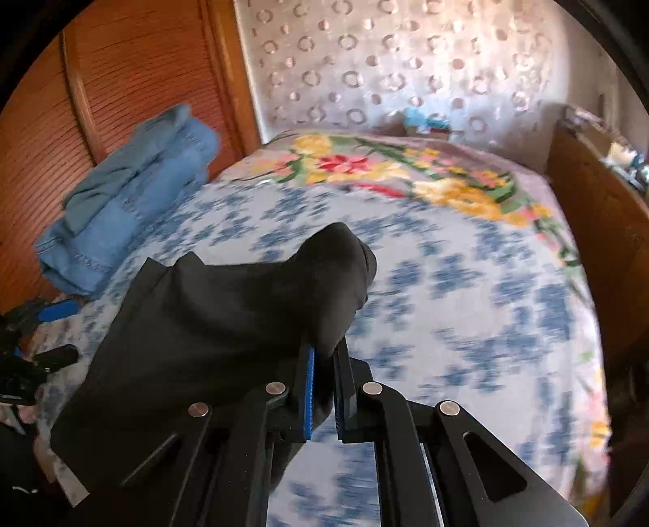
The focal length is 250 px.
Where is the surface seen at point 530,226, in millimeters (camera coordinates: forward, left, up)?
(595, -678, 167)

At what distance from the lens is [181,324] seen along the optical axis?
0.168 m

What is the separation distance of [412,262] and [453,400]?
115 mm

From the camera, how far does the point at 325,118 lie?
1.702 metres

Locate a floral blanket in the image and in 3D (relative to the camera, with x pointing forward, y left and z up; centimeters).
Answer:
(406,170), at (85.5, -32.0, 40.6)

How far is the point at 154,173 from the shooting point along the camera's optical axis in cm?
22.9

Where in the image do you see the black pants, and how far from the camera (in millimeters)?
(227,320), 157 millimeters

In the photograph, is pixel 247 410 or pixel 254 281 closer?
pixel 247 410

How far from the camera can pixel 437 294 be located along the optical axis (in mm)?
177

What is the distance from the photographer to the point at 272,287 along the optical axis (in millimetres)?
161

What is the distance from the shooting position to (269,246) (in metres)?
0.234

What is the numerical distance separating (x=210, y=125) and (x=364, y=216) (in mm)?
1100

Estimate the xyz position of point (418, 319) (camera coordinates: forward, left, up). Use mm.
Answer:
(166, -68, -29)

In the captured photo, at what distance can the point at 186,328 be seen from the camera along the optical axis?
0.165 metres

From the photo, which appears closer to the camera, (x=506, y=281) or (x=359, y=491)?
(x=359, y=491)

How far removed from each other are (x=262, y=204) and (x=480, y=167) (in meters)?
1.030

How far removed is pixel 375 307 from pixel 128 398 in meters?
0.205

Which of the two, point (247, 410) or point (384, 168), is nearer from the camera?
point (247, 410)

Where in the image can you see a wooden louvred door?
[134,81]

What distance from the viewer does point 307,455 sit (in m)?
0.118
